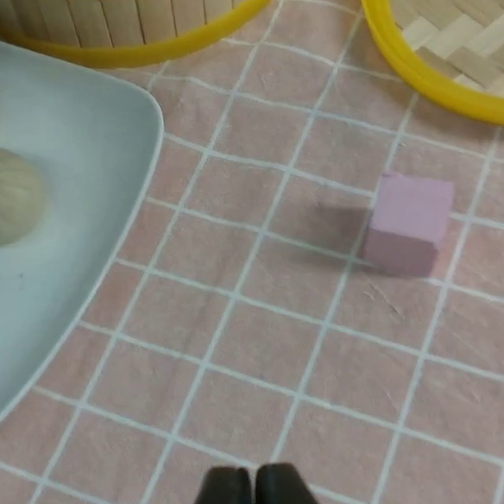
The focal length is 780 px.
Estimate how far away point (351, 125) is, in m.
0.426
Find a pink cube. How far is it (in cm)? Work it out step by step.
Location: (403, 242)
Edge pixels: (394, 275), (420, 178)
Apparent size = sqrt((420 - 394)**2 + (275 - 178)**2) = 100 px
Real size ~ 4.8 cm
Depth = focal length * real size / apparent size = 780 * 4.8 / 100 = 37.4 cm
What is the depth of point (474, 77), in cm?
42.7
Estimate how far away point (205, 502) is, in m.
0.101
